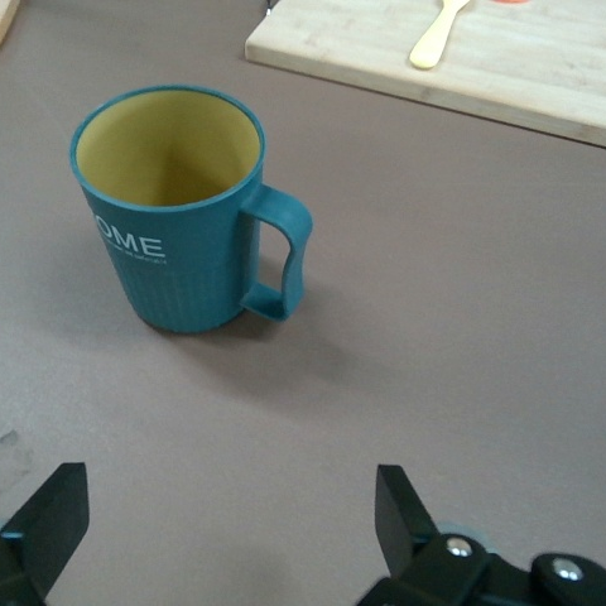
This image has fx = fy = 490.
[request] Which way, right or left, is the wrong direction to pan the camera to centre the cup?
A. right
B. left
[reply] A.
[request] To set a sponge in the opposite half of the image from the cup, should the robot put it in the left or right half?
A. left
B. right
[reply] B.
